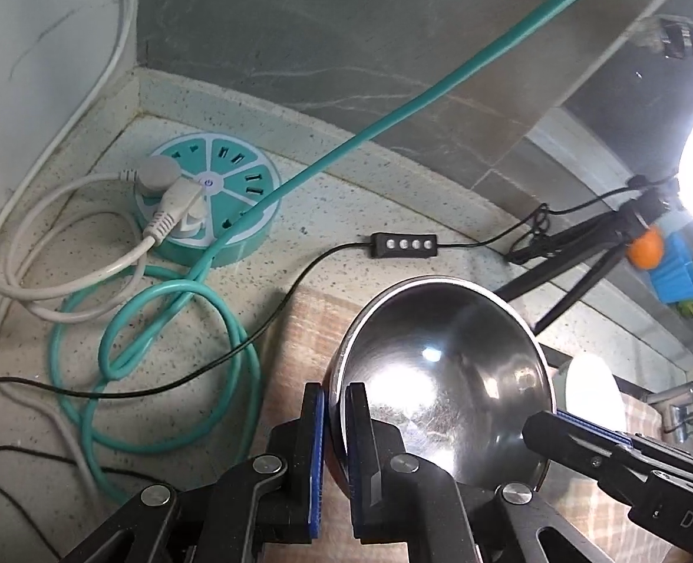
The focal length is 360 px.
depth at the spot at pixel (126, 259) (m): 0.17
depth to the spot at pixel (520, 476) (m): 0.13
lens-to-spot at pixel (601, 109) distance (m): 0.33
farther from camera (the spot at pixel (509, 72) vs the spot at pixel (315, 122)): spot at pixel (315, 122)
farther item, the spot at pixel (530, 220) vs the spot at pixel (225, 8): spot at pixel (530, 220)
